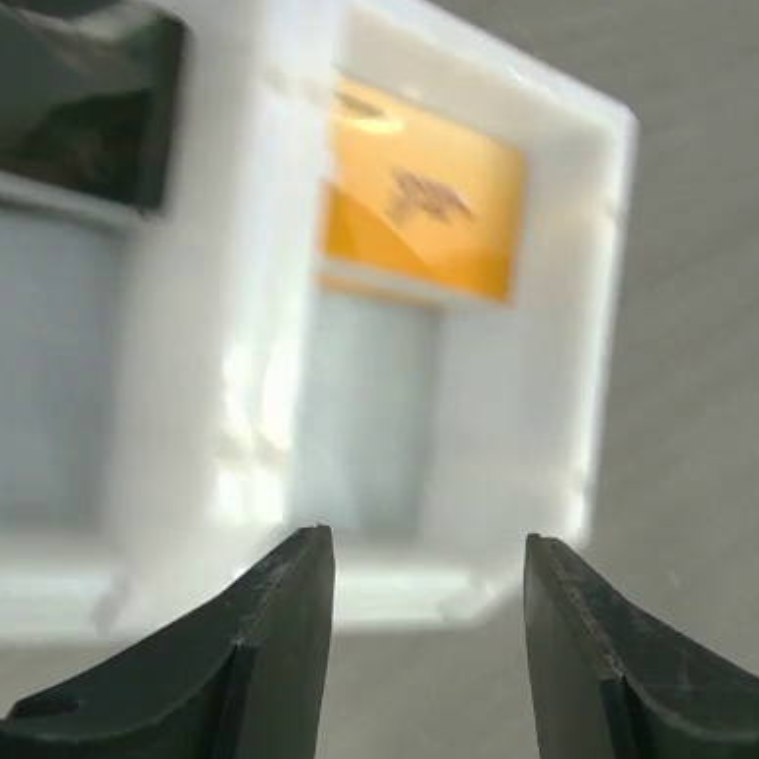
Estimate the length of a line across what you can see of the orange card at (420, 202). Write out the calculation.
Physical span ≈ 5.3 cm
Opposite edges: (401, 276), (443, 118)
Span in the image = √((443 - 401)² + (276 - 118)²) = 163 px
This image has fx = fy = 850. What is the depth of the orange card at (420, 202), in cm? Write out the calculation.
Distance from the camera = focal length · physical span / span in the image = 850 · 5.3 / 163 = 27.6 cm
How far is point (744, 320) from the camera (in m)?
0.453
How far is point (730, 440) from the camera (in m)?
0.454
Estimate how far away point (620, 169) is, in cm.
27.5
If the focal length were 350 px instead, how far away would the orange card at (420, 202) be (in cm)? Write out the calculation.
Distance from the camera = focal length · physical span / span in the image = 350 · 5.3 / 163 = 11.4 cm
